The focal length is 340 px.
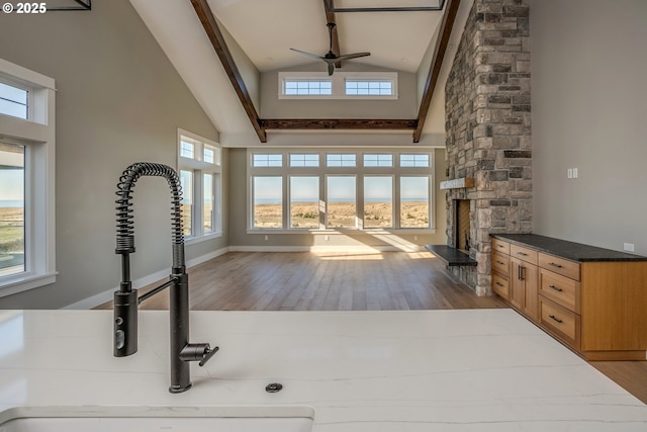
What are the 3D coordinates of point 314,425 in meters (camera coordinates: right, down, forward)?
(-0.02, 0.42, 0.69)

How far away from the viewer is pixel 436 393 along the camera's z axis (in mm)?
799

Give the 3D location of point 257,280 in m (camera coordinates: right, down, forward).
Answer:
(-1.15, 1.12, 5.90)

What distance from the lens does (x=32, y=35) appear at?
137 inches

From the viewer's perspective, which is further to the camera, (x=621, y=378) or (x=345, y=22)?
(x=345, y=22)

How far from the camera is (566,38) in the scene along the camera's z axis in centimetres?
393

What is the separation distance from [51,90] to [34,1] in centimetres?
87

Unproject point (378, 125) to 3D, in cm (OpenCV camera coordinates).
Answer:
(126, -206, 780)

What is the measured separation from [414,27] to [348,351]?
21.5 feet

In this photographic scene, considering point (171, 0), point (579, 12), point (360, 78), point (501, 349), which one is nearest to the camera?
point (501, 349)

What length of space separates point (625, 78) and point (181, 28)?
5.91 metres

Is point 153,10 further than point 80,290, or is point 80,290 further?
point 153,10

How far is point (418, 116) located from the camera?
768 centimetres

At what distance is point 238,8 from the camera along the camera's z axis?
18.7 ft

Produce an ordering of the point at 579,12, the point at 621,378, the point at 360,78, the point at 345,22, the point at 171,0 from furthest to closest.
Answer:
the point at 360,78 > the point at 345,22 > the point at 171,0 > the point at 579,12 > the point at 621,378

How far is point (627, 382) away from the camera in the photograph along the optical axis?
8.41 feet

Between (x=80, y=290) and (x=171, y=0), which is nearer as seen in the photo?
(x=80, y=290)

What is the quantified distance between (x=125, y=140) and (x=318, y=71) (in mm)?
4892

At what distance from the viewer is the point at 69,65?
3.95 metres

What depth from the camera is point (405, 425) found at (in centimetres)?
68

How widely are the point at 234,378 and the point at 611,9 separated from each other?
4.54 metres

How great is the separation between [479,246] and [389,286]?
148 centimetres

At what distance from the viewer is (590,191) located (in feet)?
11.8
